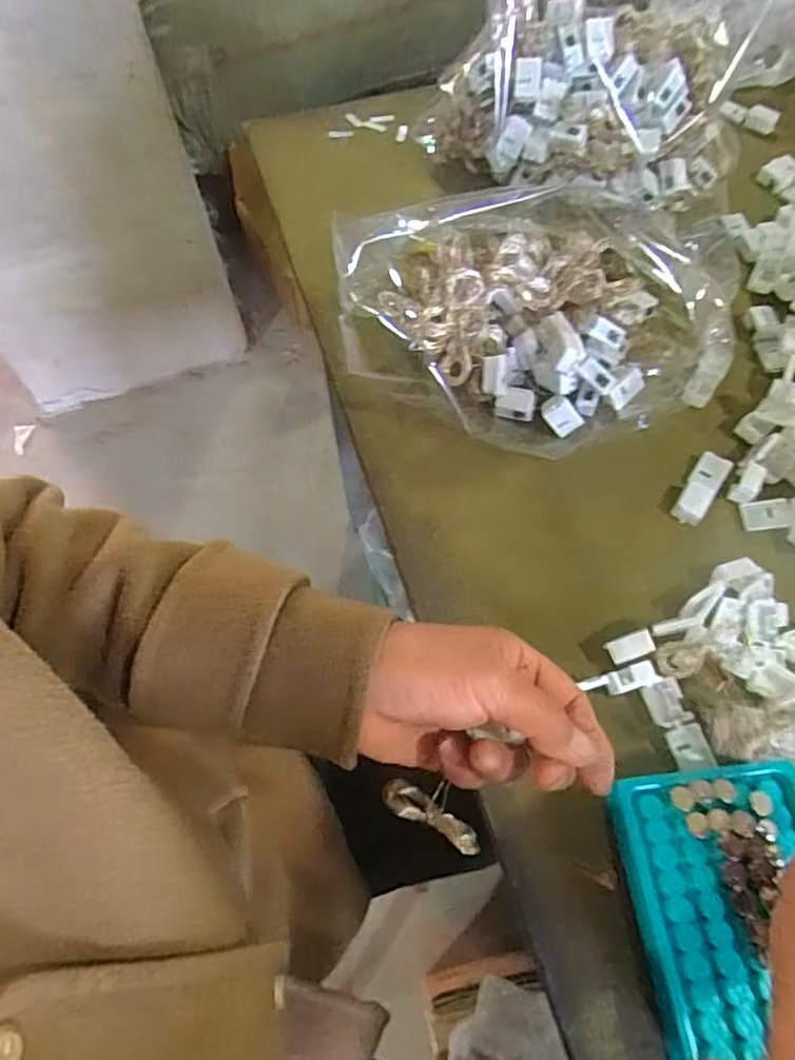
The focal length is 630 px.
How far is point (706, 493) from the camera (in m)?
0.415
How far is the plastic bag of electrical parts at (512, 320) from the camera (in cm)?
43.5
